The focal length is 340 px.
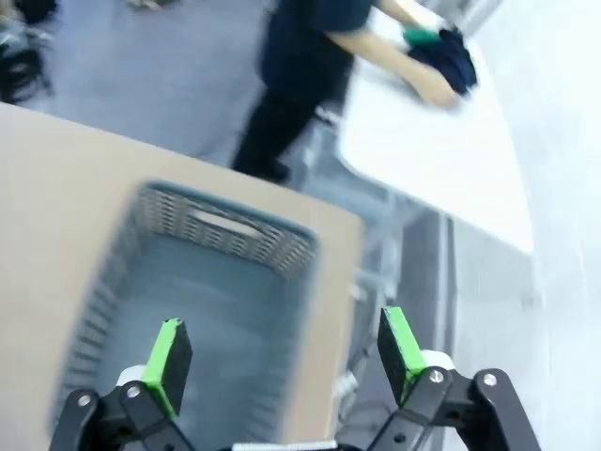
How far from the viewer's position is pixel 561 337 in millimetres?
954

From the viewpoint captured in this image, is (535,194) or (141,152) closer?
(141,152)

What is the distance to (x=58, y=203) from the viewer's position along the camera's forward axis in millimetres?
415

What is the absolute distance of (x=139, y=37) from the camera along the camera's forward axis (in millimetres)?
1737

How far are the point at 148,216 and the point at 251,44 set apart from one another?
203.7 centimetres

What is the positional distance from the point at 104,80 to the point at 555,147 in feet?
7.61

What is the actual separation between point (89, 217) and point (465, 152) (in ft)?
2.75

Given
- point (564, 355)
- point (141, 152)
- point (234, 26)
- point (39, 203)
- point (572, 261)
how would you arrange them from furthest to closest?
1. point (234, 26)
2. point (572, 261)
3. point (564, 355)
4. point (141, 152)
5. point (39, 203)

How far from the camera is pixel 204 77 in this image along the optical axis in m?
1.75

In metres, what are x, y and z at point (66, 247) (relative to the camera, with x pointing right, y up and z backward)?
(-0.325, -0.019, -0.397)

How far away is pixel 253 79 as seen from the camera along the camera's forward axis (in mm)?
1870

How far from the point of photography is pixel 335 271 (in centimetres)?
52.8

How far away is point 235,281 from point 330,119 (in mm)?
1667

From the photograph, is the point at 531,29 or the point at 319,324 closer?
the point at 319,324

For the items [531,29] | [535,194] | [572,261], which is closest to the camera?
[572,261]

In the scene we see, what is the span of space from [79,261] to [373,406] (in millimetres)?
1334

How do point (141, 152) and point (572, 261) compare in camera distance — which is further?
point (572, 261)

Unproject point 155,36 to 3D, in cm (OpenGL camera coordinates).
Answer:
(-91.8, 125.4, -178.0)

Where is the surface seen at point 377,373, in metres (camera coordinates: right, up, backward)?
(0.346, -0.620, -1.412)

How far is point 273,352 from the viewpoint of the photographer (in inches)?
15.84

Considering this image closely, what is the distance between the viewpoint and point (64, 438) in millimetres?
64

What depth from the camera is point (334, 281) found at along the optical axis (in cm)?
52.0

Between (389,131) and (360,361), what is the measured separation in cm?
104.7
